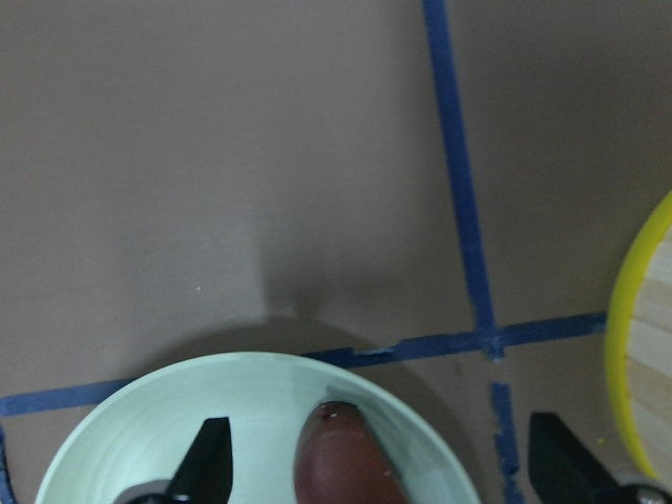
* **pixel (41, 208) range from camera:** 22 cm.
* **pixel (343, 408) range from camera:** 21 cm.
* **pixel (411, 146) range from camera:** 22 cm.
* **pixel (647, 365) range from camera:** 20 cm.
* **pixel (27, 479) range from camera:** 23 cm.
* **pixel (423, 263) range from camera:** 22 cm.
